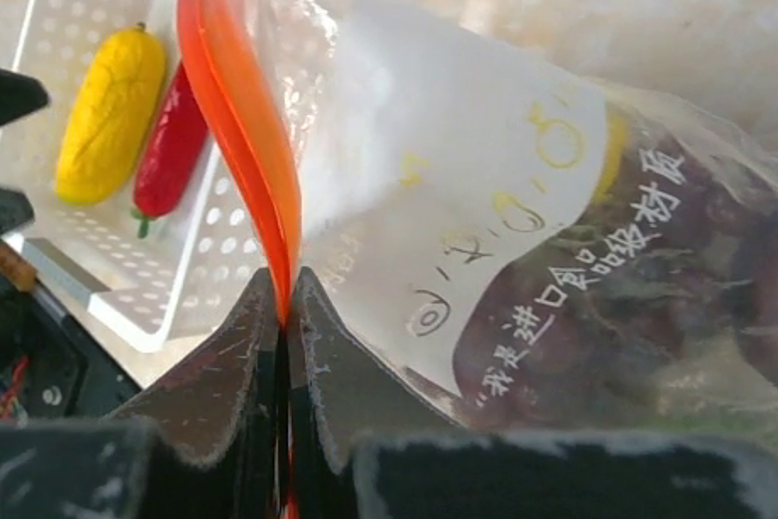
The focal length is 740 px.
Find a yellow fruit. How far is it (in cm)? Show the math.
Location: (112, 111)
Edge pixels: (78, 204), (143, 31)
Apparent size = √((143 − 78)² + (204 − 31)²) = 185 px
Physical size ≈ 12.0 cm
Distance = focal length × physical size / apparent size = 740 × 12.0 / 185 = 48.0 cm
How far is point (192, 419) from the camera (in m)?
0.076
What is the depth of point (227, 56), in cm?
13.9
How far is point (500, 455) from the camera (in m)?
0.033
